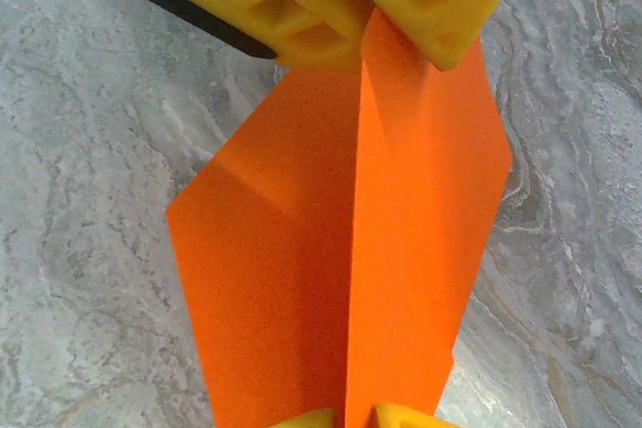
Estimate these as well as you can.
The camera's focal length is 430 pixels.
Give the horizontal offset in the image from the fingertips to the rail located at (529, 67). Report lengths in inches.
Not visible.
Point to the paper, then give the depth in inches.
(287, 253), 5.1 inches
